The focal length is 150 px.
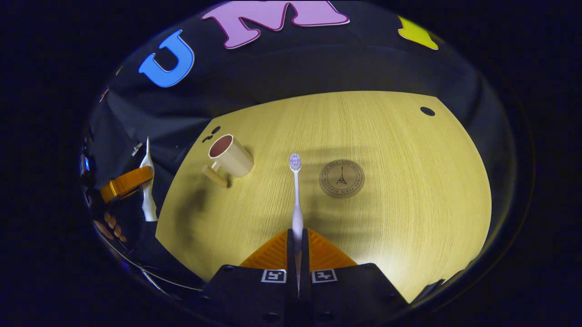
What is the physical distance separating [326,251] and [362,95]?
0.549 m

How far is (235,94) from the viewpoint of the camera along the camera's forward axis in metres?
0.516

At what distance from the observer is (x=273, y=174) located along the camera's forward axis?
1.124 ft

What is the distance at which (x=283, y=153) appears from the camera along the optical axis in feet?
1.226

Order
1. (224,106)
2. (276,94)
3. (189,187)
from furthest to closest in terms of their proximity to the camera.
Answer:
1. (224,106)
2. (276,94)
3. (189,187)

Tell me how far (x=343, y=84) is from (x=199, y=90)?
22.78 inches

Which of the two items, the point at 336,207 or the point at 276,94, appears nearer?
the point at 336,207

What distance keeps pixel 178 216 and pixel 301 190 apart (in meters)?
0.448

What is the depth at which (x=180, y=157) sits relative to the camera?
775 mm

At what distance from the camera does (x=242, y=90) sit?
0.490 meters

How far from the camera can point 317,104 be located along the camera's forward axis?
1.539ft

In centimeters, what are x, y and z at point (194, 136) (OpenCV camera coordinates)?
(-58.7, -21.4, 72.8)

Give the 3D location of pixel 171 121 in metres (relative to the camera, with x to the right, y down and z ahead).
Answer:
(-0.689, -0.296, 0.582)

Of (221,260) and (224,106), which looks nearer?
(221,260)

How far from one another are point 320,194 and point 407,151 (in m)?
0.235

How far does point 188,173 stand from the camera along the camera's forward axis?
492 mm

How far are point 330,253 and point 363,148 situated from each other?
11.13 inches

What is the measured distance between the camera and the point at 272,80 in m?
0.441

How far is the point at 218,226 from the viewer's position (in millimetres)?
302

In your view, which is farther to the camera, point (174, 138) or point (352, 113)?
point (174, 138)

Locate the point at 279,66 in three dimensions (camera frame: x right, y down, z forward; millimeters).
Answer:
(-40, -380, 372)

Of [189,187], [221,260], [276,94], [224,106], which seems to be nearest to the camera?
[221,260]

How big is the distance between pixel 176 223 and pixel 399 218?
635 mm
